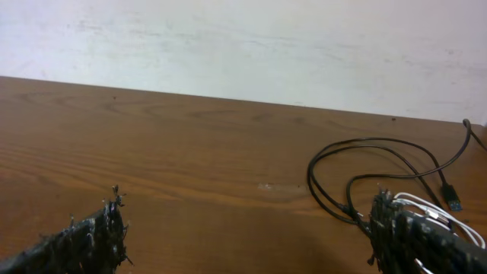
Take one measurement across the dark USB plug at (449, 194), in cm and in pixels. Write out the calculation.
True size ≈ 4.5 cm
Endpoints: (444, 184), (457, 211)
Size in pixels = √((457 - 444)² + (211 - 184)²) = 30 px
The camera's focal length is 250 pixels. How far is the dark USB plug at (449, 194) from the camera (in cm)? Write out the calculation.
Distance from the camera = focal length × true size / size in pixels = 250 × 4.5 / 30 = 37.5 cm
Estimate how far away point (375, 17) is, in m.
0.49
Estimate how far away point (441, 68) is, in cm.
53.1
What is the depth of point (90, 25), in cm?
55.2
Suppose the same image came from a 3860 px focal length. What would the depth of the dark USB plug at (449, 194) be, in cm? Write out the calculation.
Distance from the camera = focal length × true size / size in pixels = 3860 × 4.5 / 30 = 579.0 cm
